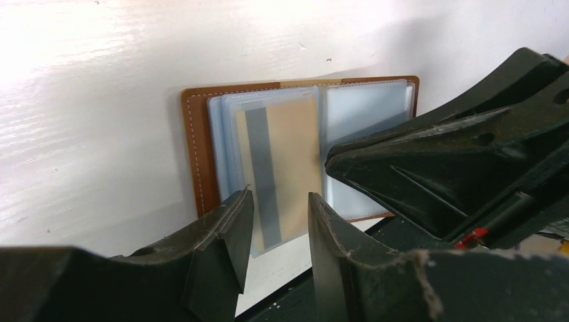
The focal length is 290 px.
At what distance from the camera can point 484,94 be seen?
0.157 meters

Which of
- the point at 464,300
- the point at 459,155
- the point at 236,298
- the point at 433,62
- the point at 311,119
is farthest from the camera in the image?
the point at 433,62

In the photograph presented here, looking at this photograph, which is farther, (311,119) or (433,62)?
(433,62)

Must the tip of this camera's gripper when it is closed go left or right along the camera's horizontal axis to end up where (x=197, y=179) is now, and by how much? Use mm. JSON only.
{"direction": "left", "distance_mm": 44}

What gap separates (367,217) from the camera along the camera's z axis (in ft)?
0.775

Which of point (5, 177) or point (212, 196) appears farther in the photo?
point (212, 196)

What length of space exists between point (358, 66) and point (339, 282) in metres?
0.179

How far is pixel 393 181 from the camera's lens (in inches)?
6.59

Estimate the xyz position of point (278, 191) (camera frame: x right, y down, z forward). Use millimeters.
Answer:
(-6, 17, 181)

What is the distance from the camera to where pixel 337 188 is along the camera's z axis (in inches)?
8.20

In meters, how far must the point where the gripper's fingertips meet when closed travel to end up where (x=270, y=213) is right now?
0.037

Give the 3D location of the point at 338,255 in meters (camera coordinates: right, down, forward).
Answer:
(0.012, 0.022, 0.069)

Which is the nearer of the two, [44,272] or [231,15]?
[44,272]

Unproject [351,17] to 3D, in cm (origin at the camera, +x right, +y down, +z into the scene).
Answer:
(4.2, -9.7, 19.0)

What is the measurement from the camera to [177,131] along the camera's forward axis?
5.78 inches

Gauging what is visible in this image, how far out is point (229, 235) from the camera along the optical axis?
94mm

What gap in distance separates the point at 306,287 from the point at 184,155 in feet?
0.469

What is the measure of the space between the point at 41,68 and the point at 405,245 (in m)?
0.300

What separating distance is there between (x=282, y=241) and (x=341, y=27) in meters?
0.146

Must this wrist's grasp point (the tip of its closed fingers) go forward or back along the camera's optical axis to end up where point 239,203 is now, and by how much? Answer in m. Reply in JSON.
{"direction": "back", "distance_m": 0.030}

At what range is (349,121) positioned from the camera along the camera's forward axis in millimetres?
191

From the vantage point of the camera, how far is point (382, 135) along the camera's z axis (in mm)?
175

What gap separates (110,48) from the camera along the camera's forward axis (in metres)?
0.124

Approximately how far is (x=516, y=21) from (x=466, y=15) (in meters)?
0.103

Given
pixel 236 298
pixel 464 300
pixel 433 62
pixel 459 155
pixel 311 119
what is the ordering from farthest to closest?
1. pixel 433 62
2. pixel 311 119
3. pixel 459 155
4. pixel 236 298
5. pixel 464 300

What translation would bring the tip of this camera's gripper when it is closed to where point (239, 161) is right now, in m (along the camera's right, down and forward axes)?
(-0.022, -0.018, 0.012)

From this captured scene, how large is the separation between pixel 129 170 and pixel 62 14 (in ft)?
0.223
